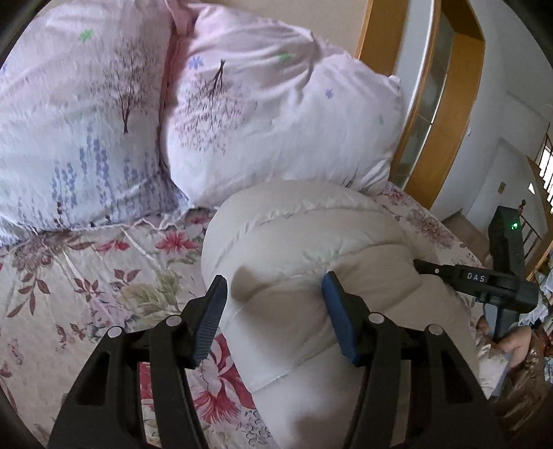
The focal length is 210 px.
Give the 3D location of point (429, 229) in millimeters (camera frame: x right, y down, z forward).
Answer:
(399, 10, 448)

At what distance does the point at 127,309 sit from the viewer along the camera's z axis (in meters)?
0.167

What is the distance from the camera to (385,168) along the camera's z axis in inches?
17.68

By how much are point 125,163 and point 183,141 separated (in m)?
0.085

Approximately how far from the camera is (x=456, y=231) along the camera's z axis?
1990 millimetres

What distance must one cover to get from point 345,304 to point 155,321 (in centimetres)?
18.2

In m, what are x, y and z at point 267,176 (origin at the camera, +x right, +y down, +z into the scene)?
(-0.012, -0.071, 0.305)

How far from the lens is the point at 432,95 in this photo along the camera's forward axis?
1.026m

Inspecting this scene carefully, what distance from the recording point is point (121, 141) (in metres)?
0.200

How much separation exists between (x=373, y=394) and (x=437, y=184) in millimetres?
1816

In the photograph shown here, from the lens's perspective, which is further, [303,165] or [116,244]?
[303,165]

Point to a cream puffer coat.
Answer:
(311,262)

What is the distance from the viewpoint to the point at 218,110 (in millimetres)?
247

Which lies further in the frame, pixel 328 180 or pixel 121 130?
pixel 328 180

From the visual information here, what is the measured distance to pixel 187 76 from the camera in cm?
22.3

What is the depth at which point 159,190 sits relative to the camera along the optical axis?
0.275m

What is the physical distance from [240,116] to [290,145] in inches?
3.34

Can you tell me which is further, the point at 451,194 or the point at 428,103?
the point at 451,194

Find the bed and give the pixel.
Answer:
(86,290)
